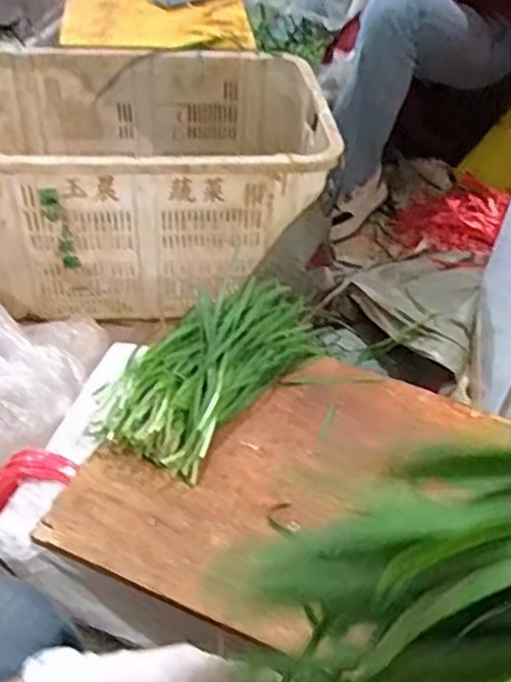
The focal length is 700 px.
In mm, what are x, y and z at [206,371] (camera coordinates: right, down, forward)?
(-58, 37, 839)

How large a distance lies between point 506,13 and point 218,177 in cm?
84.5

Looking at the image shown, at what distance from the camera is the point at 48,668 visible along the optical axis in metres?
0.372

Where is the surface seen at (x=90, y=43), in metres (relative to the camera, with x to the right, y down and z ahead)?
(-0.355, -0.636, 1.578)

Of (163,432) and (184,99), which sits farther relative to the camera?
(184,99)

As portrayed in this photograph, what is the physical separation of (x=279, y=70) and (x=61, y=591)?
3.916ft

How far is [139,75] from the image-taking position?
1.494 meters

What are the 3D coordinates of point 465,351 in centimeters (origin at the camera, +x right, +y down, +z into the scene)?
(37.5, 1.9, 126.1)

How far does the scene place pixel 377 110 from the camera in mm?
1492

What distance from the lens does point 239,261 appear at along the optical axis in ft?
4.384

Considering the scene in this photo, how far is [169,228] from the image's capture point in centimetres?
127.3

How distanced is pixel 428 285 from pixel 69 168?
71.2 centimetres

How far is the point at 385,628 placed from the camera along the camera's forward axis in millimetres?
298

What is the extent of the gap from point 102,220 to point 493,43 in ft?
3.262

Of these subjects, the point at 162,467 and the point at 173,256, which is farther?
the point at 173,256

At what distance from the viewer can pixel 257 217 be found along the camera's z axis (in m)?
1.269

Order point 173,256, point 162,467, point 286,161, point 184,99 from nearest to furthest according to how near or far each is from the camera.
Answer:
point 162,467
point 286,161
point 173,256
point 184,99

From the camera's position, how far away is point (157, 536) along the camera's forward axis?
27.67 inches

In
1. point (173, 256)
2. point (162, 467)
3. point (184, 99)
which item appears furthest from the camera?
point (184, 99)

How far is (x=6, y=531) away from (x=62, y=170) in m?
0.634

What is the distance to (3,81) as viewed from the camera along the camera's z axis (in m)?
1.427

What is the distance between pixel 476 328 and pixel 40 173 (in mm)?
788

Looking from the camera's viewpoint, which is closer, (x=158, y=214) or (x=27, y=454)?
(x=27, y=454)
